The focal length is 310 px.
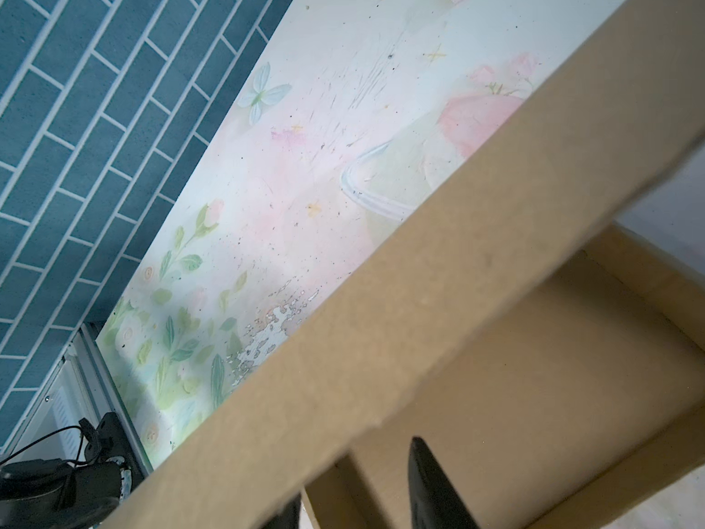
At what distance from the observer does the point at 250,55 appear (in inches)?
23.79

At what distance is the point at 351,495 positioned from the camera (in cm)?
25.1

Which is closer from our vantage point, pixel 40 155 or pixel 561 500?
pixel 561 500

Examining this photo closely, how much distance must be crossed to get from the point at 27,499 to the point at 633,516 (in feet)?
1.650

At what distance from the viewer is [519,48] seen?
327 mm

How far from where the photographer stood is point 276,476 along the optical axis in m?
0.062

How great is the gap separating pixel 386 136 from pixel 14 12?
47.1 centimetres

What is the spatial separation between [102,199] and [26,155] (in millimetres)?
100

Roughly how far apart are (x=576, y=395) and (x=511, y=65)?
11.71 inches

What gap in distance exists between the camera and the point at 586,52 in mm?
63

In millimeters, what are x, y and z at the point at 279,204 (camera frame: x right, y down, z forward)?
(-98, -74, 421)

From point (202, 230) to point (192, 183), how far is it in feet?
0.352

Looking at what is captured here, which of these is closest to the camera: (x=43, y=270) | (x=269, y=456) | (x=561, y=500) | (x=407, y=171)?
(x=269, y=456)

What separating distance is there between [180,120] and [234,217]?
0.243 metres

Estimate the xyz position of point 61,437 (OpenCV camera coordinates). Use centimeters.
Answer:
(-47.1, 26.1, 48.1)

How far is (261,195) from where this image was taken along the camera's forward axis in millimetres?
443

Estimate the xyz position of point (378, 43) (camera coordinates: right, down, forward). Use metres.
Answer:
(0.035, -0.276, 0.426)

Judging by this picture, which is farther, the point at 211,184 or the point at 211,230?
the point at 211,184

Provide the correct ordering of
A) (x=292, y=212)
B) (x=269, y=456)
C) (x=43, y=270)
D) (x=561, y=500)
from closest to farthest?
(x=269, y=456) < (x=561, y=500) < (x=292, y=212) < (x=43, y=270)

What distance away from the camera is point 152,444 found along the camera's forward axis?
0.396m

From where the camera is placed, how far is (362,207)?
1.167ft

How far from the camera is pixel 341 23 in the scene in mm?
477
